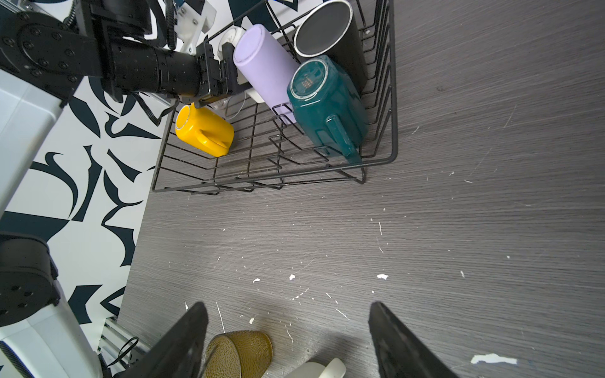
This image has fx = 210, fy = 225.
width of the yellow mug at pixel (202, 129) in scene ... 0.073 m
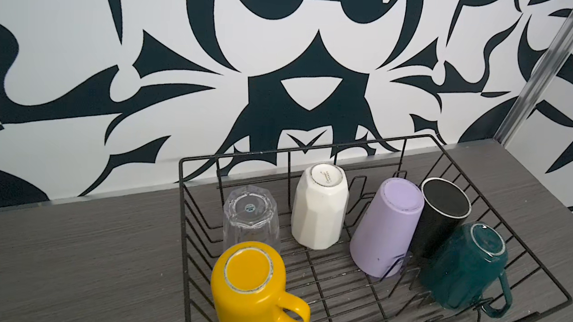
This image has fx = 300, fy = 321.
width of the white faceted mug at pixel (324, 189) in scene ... 0.074 m
